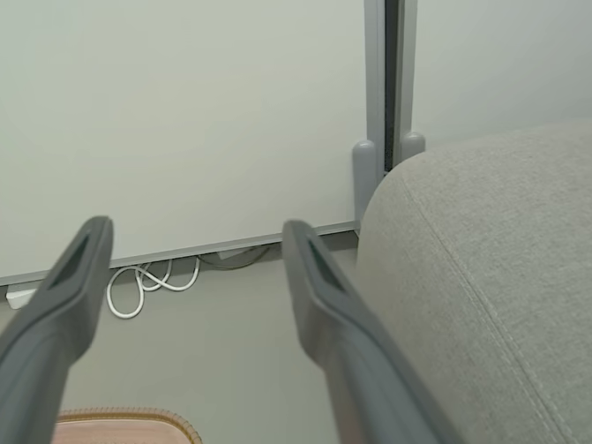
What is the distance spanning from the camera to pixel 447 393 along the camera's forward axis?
0.318 m

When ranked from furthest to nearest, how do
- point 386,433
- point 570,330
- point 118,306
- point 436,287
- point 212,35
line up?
point 118,306 → point 212,35 → point 436,287 → point 570,330 → point 386,433

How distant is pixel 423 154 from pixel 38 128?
586 millimetres

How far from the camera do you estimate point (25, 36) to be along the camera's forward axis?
0.569 meters

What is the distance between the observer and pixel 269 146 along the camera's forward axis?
74.5 centimetres

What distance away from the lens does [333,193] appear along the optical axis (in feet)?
2.698

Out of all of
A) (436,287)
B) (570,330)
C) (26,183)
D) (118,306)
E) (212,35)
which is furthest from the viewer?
(118,306)

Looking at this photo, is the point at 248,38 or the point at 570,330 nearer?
the point at 570,330

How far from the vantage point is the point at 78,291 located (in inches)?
2.95

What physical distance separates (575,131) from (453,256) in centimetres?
21.6

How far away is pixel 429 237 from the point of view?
0.394 m

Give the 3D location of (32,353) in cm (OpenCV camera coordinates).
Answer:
(-4.2, 2.2, 6.3)

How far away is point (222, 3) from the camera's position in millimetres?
606

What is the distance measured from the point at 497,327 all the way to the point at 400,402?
263 mm

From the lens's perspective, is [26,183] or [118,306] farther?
[118,306]

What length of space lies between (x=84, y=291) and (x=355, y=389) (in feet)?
0.166

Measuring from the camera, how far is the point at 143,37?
60.7 cm

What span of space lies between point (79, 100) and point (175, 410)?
508mm

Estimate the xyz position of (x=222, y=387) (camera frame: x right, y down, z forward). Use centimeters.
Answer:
(-11.3, 25.5, 66.1)

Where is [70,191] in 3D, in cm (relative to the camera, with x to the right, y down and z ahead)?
(-40.8, -5.6, 71.9)

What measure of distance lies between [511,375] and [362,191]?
0.564m

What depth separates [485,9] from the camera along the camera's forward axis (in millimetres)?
683
